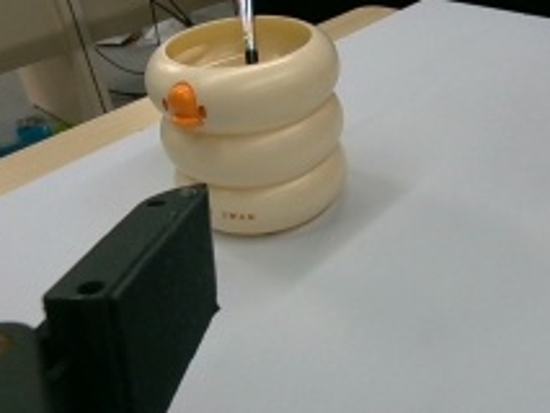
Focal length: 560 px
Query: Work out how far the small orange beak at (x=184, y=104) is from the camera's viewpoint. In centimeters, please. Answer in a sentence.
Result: The z-distance from the camera to the small orange beak at (x=184, y=104) is 27 cm.
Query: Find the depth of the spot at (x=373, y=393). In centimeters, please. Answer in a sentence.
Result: The distance between the lens and the spot at (x=373, y=393) is 23 cm.
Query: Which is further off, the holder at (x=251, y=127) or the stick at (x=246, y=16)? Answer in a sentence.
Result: Comparing how far the holder at (x=251, y=127) and the stick at (x=246, y=16) are from the camera, the farther is the stick.
